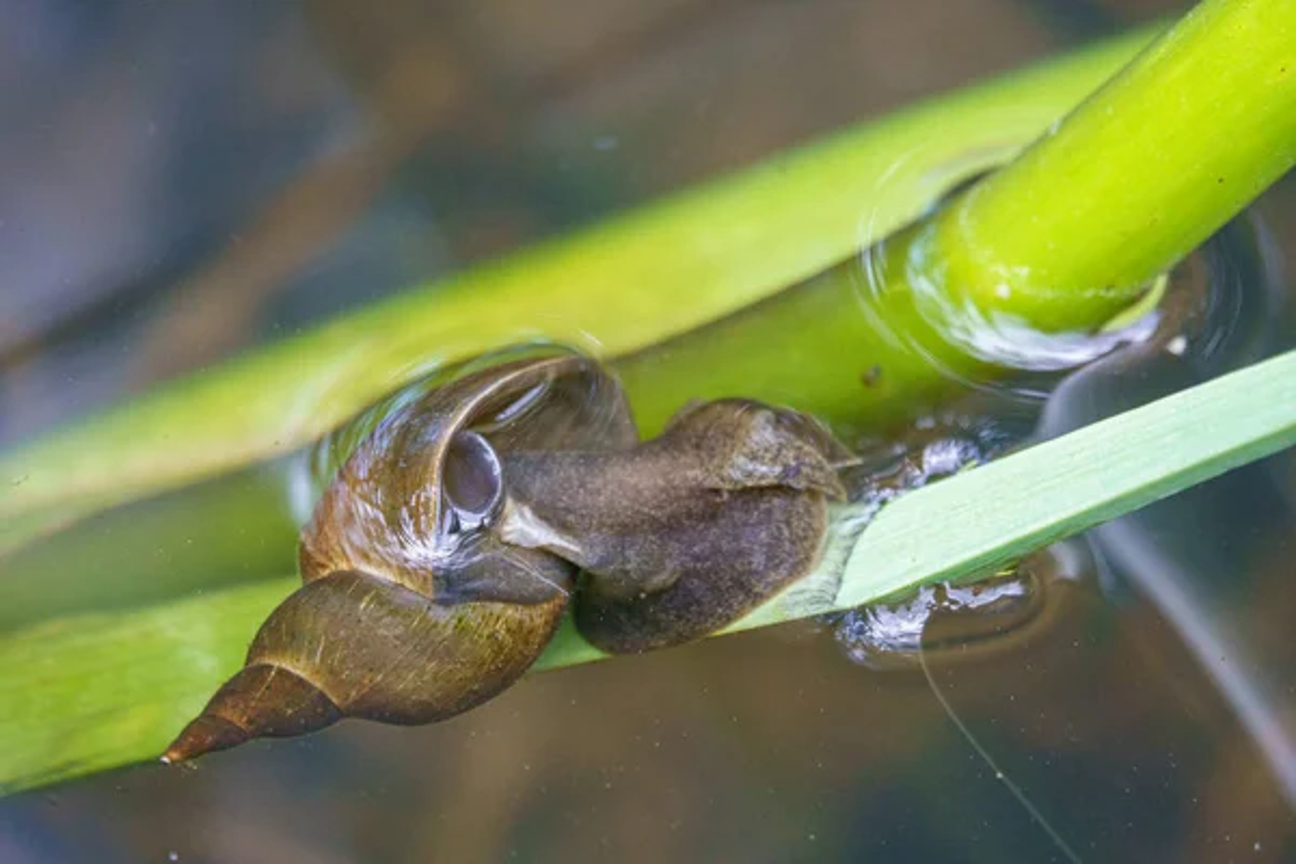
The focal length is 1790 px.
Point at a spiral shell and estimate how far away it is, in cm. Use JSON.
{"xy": [420, 564], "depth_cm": 14.2}
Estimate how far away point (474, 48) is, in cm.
18.8
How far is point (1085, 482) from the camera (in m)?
0.12
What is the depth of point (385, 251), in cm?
18.2
